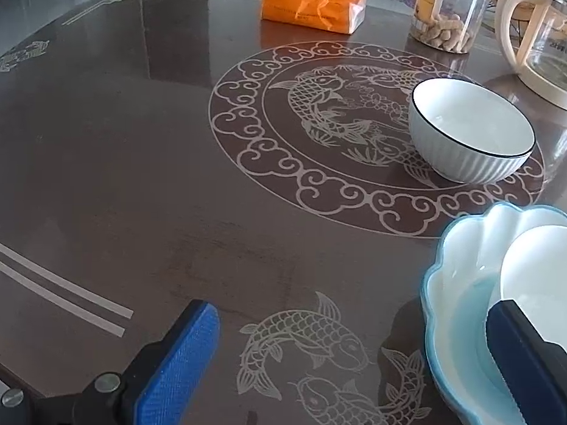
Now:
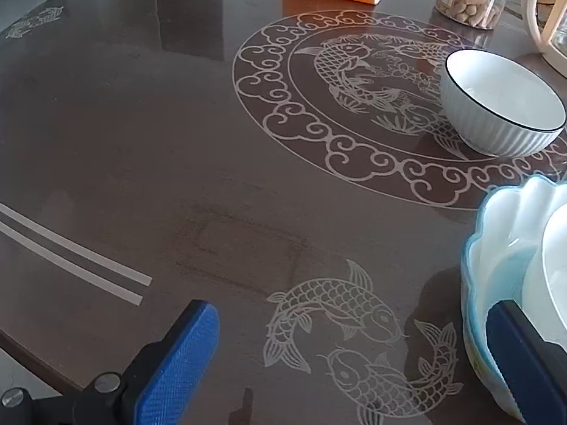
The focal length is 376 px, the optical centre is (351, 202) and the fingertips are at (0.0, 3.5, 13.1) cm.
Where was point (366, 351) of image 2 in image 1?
[335, 378]
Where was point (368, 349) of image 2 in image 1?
[336, 377]
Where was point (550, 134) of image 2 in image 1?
[518, 159]
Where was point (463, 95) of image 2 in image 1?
[428, 126]
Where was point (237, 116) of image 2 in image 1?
[212, 153]
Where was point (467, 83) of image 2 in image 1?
[433, 113]
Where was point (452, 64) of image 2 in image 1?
[418, 96]
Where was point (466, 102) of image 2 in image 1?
[432, 133]
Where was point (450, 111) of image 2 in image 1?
[417, 142]
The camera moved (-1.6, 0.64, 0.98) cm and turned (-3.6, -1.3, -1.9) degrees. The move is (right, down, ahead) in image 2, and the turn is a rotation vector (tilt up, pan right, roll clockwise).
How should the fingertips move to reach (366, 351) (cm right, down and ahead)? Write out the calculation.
In image 1: (335, 378)
Lens distortion: too large to triangulate
Depth ≈ 19.3 cm
Right of the camera ≈ 0.9 cm
Down from the camera ≈ 8.1 cm
Offset = (right, down, depth) - fingertips = (0.9, 8.1, 19.3) - (0.0, 3.5, 13.1) = (0.9, 4.6, 6.2) cm
Between the fingers? no
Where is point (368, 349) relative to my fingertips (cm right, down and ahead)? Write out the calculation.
In image 1: (336, 377)
Lens distortion: too large to triangulate
Depth ≈ 19.3 cm
Right of the camera ≈ 0.9 cm
Down from the camera ≈ 8.0 cm
Offset = (right, down, depth) - fingertips = (0.9, 8.0, 19.3) - (0.0, 3.5, 13.1) = (0.9, 4.5, 6.2) cm
Between the fingers? no
